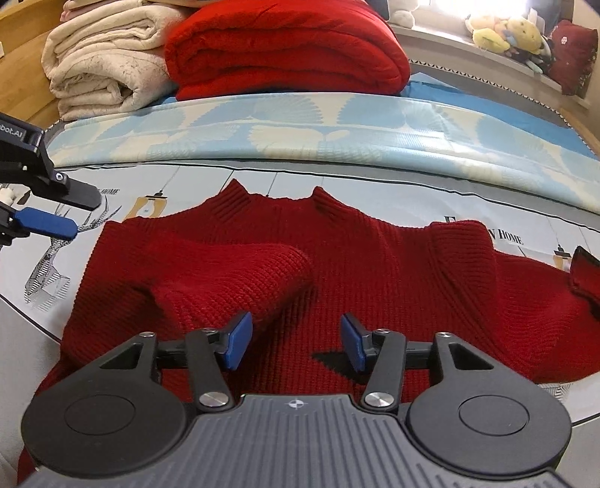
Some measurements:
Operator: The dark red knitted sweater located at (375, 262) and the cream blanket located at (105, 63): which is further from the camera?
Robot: The cream blanket.
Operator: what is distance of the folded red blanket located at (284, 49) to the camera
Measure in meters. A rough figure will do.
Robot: 0.49 meters.
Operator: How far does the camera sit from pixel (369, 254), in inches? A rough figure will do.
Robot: 11 inches.
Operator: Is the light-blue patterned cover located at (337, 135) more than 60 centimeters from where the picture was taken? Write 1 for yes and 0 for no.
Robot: 0
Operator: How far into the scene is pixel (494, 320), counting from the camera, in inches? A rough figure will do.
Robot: 8 inches.
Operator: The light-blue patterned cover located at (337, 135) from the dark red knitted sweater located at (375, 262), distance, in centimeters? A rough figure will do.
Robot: 27 centimeters.
